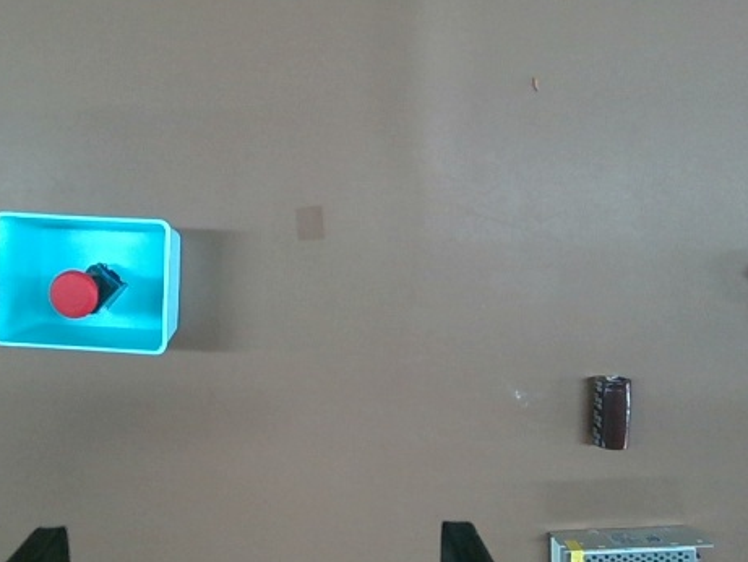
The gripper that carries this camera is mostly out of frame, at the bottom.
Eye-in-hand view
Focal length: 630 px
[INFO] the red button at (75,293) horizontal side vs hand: left
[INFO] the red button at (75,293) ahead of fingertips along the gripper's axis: 33.5 cm
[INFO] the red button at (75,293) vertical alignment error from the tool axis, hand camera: up: 3.9 cm
